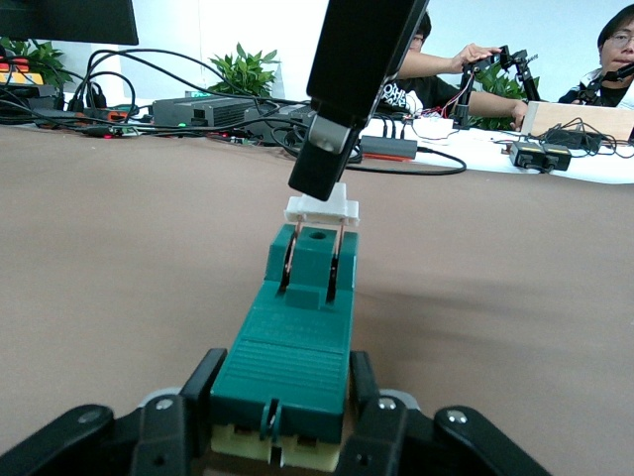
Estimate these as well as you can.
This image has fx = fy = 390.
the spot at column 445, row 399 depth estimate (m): 0.165
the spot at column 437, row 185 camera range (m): 0.488
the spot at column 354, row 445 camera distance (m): 0.090
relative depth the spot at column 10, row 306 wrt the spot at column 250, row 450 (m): 0.076
